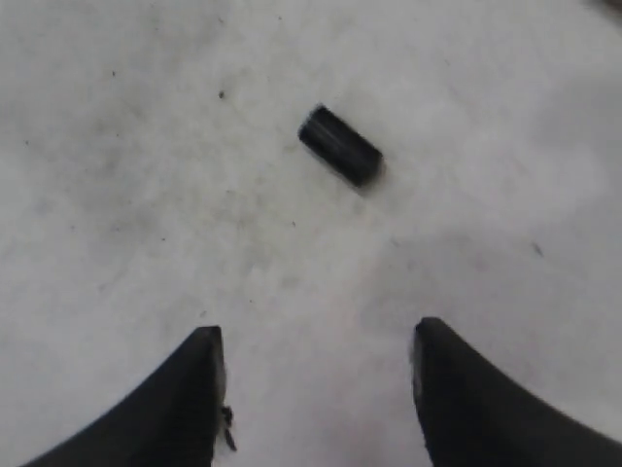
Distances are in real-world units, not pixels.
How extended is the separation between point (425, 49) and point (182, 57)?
0.330 ft

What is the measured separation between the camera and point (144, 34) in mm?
203

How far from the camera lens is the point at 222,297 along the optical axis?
0.200m

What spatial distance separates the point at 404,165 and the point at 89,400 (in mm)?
164

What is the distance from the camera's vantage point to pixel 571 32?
0.623ft

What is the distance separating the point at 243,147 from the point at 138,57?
59mm

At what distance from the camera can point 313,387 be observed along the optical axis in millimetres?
197

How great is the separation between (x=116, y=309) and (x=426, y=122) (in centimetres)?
15.1

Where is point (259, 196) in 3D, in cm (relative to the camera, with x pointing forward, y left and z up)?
(19.9, 2.3, 0.8)

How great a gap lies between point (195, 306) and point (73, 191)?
0.072m

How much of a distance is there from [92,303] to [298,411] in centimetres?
9.8

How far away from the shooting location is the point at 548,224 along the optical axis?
0.190 metres

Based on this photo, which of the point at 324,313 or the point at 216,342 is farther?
the point at 324,313

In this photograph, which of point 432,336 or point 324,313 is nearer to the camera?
point 432,336

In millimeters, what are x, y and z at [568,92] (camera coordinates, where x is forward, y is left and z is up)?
(190, -100, 48)

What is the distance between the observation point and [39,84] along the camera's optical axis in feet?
0.678

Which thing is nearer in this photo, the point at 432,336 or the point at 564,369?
the point at 432,336

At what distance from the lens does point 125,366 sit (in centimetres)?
20.2

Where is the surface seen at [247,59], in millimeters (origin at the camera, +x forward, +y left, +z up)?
(200, 28, 65)

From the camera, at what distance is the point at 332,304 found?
0.644ft

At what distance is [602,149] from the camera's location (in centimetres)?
18.9
